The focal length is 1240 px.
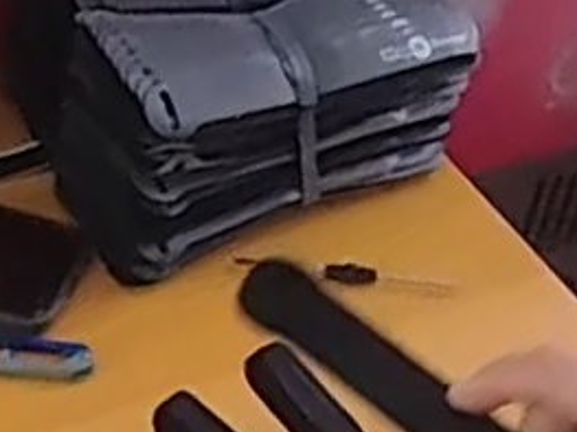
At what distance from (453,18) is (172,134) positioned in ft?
0.60

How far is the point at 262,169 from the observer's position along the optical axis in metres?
0.62

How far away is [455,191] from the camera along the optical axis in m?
0.69

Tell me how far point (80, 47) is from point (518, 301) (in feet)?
0.84

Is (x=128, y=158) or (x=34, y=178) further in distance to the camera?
(x=34, y=178)

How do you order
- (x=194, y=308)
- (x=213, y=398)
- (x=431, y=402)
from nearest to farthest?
(x=431, y=402) < (x=213, y=398) < (x=194, y=308)

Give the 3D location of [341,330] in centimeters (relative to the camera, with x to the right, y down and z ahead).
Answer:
(1.9, 4.2, 45.7)

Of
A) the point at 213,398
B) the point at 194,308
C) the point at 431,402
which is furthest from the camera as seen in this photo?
the point at 194,308

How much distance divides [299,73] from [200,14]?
7.8cm

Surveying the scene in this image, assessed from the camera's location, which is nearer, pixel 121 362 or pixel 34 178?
pixel 121 362

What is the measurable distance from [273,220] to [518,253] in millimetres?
132

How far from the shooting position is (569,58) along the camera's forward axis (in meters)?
1.00

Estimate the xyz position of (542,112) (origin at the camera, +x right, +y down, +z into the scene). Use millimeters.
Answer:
(208, -84, 1021)

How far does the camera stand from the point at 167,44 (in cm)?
64.7

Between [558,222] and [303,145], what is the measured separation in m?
0.69

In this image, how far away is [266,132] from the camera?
0.61 meters

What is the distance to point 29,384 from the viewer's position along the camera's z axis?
1.838ft

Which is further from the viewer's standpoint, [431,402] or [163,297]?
[163,297]

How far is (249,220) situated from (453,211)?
0.12 m

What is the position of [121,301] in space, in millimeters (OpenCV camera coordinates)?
(-82, 42, 606)

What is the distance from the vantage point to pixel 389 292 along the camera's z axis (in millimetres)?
637

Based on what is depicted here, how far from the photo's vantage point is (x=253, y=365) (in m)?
0.52

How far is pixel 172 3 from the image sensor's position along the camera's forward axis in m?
0.67
